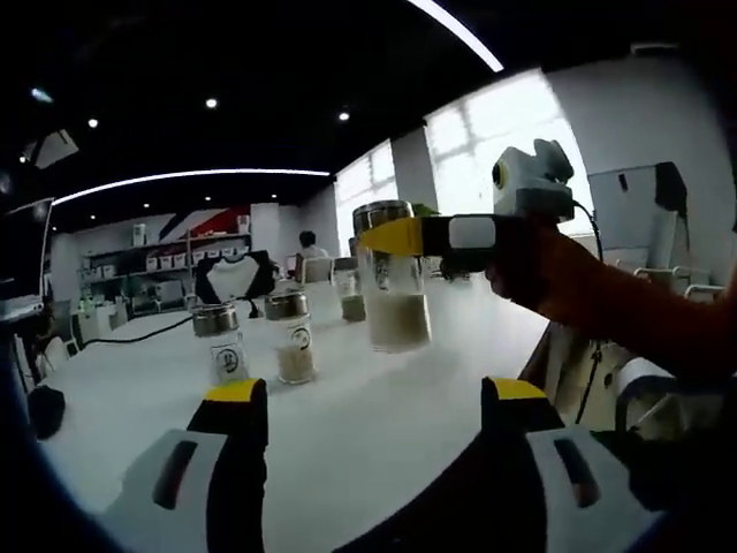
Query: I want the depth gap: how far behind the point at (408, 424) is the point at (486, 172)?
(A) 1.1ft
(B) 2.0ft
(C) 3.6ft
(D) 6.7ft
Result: (D) 6.7ft
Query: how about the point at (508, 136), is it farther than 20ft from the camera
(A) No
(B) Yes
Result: (A) No
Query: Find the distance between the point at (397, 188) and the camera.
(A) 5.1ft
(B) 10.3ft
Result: (B) 10.3ft
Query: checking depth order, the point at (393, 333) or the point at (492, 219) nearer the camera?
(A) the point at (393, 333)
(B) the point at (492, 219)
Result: (B) the point at (492, 219)
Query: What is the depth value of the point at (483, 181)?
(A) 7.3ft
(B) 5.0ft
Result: (A) 7.3ft
